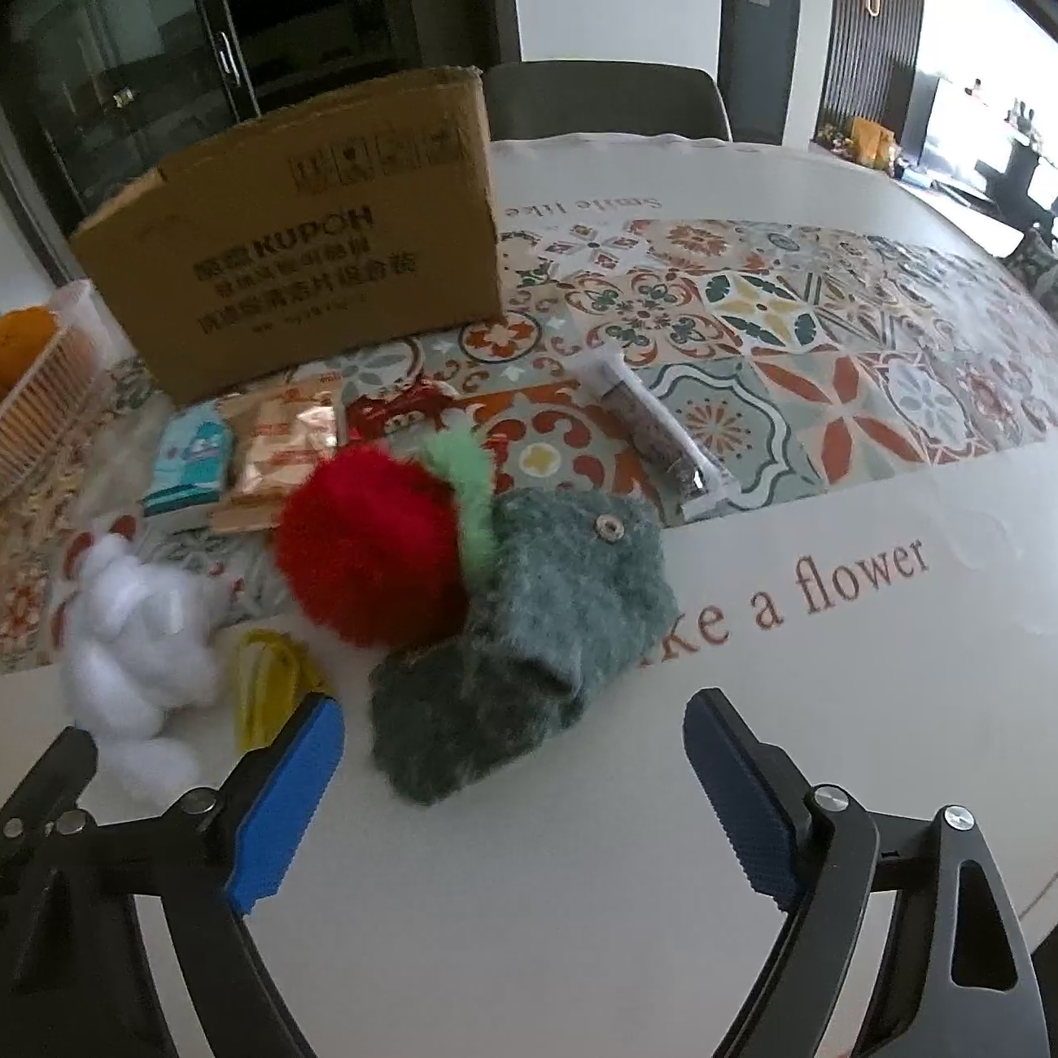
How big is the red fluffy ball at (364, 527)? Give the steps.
Actual size ≈ 7.4 cm
Endpoints: (354, 445), (379, 644)
Apparent size = √((379 − 354)² + (644 − 445)²) = 201 px
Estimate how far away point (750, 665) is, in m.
0.182
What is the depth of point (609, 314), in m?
0.281
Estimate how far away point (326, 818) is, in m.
0.167
